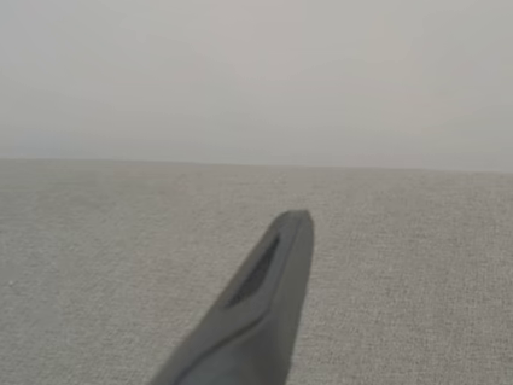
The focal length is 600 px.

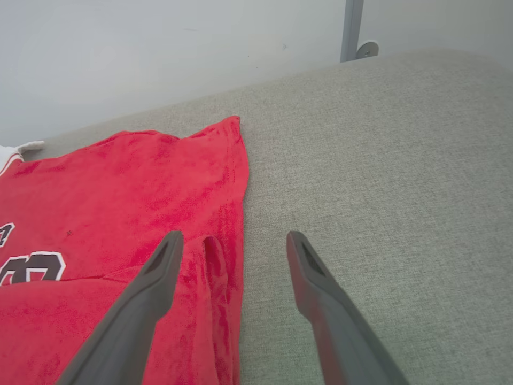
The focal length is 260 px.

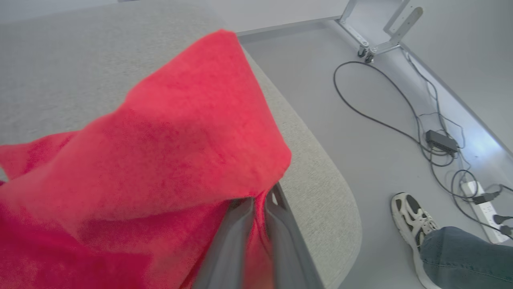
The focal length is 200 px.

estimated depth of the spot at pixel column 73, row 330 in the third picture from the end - 37.2 centimeters.
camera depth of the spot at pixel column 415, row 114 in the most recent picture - 72.8 centimeters.
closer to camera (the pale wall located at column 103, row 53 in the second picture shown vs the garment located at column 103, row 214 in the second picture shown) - The garment.
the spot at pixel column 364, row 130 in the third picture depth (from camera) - 64.4 centimeters.
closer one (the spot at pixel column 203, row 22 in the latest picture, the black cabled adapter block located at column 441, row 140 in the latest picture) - The spot at pixel column 203, row 22 in the latest picture.
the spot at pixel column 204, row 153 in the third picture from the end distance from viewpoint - 73.8 centimeters.
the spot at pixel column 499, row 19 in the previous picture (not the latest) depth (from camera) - 49.4 centimeters.
